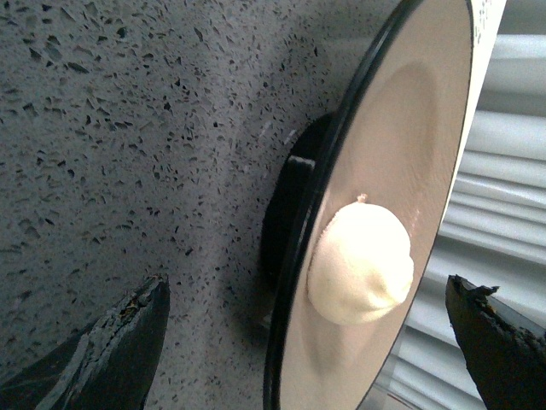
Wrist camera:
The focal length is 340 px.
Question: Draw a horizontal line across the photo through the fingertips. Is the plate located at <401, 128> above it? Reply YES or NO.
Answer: YES.

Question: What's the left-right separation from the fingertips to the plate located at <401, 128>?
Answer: Seen from the wrist camera, the plate located at <401, 128> is offset from the fingertips by 0.068 m right.

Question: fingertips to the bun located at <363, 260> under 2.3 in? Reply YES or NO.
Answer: YES

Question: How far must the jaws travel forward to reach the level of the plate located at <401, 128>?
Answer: Counting only the direction the gripper points, the plate located at <401, 128> is ahead of the jaw tips by 0.123 m.

